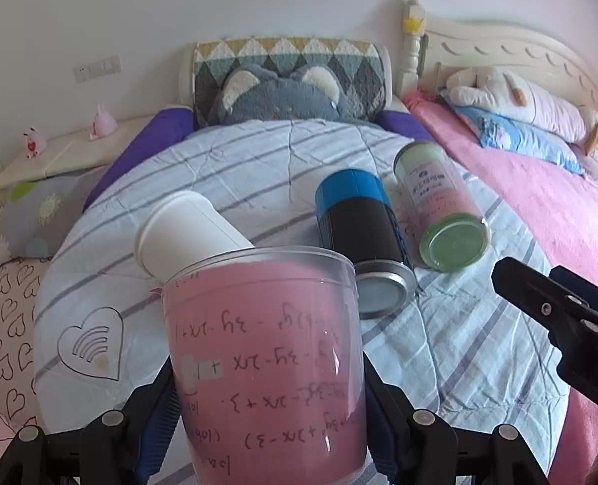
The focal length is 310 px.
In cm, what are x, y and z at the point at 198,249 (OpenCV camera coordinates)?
(-6.3, 0.4, 18.8)

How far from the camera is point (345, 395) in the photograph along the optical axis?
0.257 feet

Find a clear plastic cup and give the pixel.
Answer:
(265,374)

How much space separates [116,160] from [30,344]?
58.6cm

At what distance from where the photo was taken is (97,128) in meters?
1.049

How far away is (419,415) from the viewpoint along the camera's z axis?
7.4cm

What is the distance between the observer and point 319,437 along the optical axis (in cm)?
6.8

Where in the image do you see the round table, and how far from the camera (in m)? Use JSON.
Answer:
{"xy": [462, 359], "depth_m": 0.193}

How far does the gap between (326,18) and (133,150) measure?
2.846 ft

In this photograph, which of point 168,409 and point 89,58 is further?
point 89,58

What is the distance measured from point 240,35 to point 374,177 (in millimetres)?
1102

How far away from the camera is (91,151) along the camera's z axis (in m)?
0.996

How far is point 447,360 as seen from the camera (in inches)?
7.62

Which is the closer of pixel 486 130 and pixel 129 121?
pixel 486 130

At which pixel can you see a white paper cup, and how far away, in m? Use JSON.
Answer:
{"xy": [188, 239], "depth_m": 0.191}

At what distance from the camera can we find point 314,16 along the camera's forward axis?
95.6cm

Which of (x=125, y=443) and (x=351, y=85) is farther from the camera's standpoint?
(x=351, y=85)

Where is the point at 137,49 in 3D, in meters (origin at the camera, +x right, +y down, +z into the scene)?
(-0.638, -0.846, 0.980)

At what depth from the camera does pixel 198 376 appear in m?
0.073

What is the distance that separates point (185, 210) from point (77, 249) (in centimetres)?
16.5
